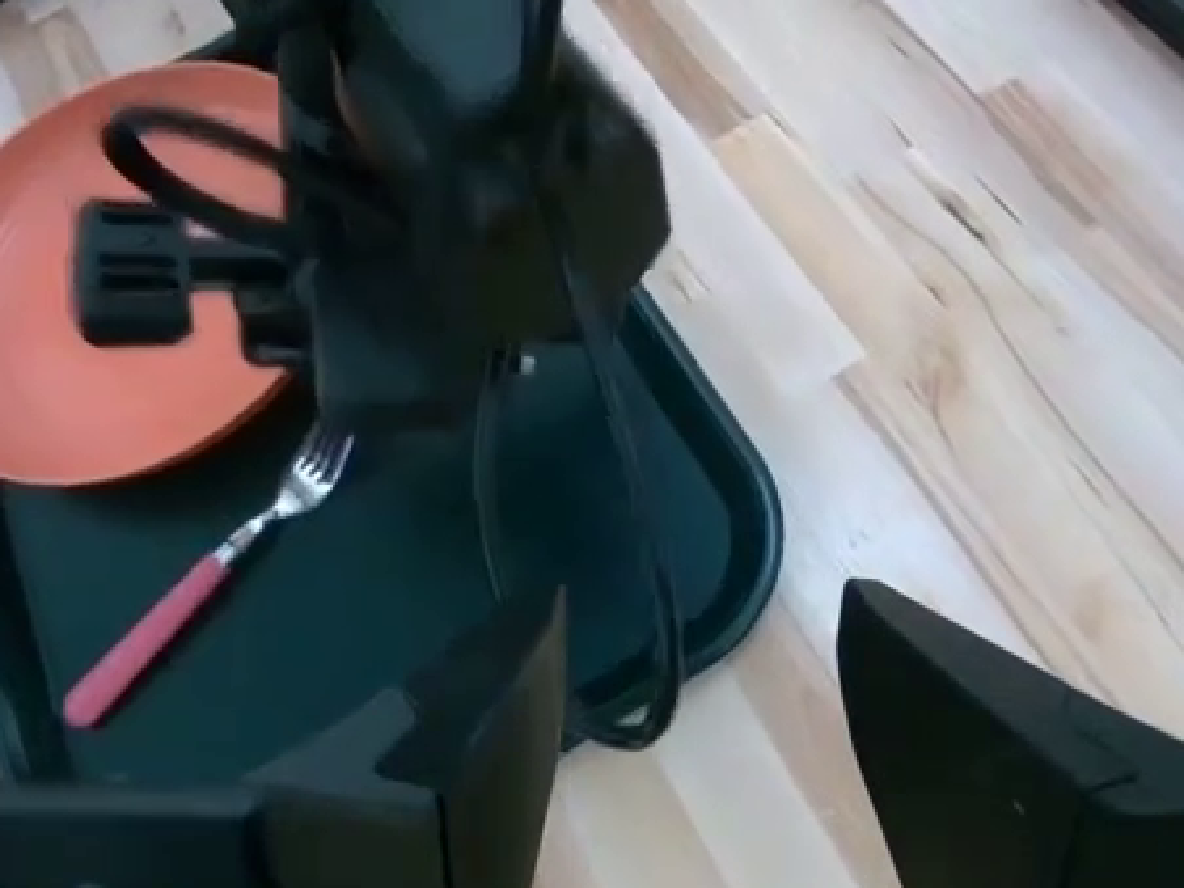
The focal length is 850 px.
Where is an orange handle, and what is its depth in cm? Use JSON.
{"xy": [127, 661], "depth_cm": 38.8}
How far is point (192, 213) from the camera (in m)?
0.27
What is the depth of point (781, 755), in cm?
34.6
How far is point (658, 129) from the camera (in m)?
0.46
